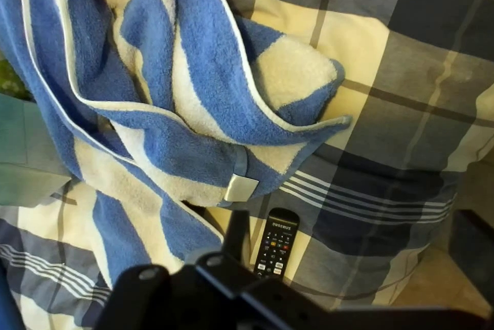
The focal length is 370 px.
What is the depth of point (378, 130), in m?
0.449
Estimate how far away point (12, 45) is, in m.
0.469
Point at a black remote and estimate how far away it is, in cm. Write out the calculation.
Position in the image: (282, 223)
Edge pixels: (261, 239), (291, 248)
Apparent span = sqrt((291 - 261)^2 + (248 - 239)^2) = 31 px
Actual span: about 4.4 cm
Depth = focal length * actual span / apparent span = 370 * 4.4 / 31 = 52.5 cm
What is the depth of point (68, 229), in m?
0.596
